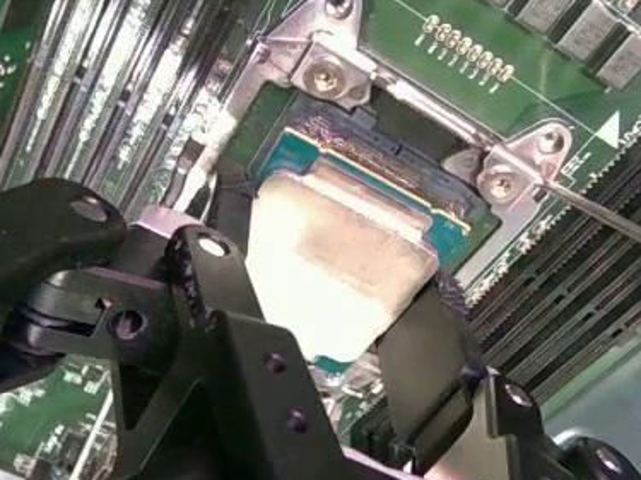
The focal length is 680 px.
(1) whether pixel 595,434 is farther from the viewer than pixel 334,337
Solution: yes
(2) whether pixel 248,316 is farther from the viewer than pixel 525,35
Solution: no
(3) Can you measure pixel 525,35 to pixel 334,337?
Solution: 76 mm
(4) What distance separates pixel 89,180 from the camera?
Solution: 160 mm
